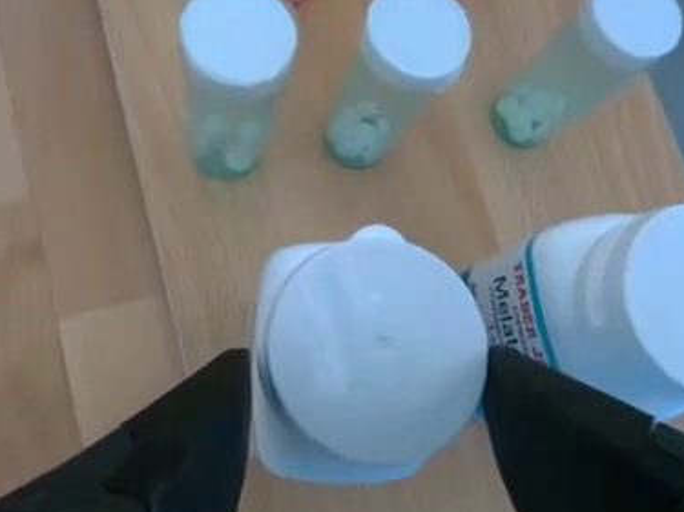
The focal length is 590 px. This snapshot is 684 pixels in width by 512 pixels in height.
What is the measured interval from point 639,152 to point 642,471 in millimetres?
189

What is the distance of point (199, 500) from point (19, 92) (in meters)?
0.209

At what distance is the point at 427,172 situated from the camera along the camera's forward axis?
0.206 meters

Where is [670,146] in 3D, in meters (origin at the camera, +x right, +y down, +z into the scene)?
(0.123, -0.041, 0.231)

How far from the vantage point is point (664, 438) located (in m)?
0.073

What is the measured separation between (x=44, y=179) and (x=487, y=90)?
16.7cm

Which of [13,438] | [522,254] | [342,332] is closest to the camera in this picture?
[342,332]

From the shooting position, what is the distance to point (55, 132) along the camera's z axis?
0.225 m

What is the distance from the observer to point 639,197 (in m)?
0.223

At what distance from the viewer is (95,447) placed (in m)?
0.067

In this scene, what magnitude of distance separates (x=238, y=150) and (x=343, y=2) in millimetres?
78

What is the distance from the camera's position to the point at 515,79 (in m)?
0.220

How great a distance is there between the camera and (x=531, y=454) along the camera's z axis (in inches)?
3.52

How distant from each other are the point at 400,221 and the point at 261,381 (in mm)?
107

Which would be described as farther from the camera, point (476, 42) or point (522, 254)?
point (476, 42)

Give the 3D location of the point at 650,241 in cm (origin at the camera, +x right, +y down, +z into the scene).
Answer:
(6.0, -0.3, 11.9)

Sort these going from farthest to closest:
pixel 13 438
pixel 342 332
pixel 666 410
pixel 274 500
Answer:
pixel 13 438 → pixel 274 500 → pixel 666 410 → pixel 342 332

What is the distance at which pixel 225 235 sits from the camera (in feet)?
0.605

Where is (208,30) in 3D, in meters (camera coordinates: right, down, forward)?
(-0.029, -0.050, 0.132)

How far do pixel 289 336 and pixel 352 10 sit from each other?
0.508ft

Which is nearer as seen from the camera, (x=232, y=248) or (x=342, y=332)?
(x=342, y=332)

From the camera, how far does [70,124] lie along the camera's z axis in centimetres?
22.7

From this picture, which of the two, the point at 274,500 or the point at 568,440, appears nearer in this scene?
the point at 568,440
